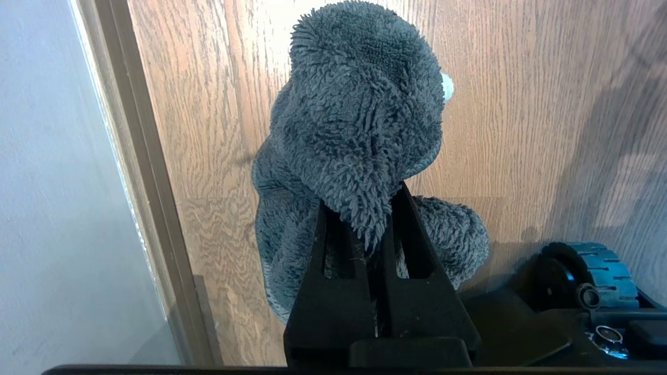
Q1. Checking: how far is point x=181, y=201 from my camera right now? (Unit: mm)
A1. 546 millimetres

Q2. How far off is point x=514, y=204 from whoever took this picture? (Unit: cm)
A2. 53.0 centimetres

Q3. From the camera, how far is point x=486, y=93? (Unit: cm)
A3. 46.0 centimetres

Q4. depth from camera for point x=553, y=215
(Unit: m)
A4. 0.536 metres

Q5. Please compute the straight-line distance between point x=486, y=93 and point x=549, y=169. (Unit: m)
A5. 0.156 metres

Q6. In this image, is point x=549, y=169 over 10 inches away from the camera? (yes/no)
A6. Yes

